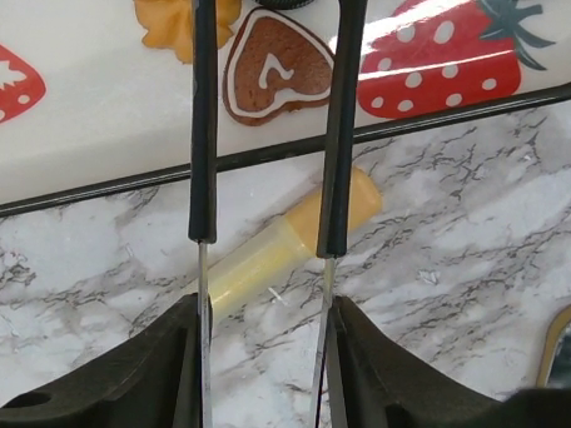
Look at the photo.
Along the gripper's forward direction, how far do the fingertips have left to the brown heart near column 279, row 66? 0.104 metres
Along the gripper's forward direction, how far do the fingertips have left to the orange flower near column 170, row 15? 0.114 metres
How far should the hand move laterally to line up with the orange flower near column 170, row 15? left 0.041 metres
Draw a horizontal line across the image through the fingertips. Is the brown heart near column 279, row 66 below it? no
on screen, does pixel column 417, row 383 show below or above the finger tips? below
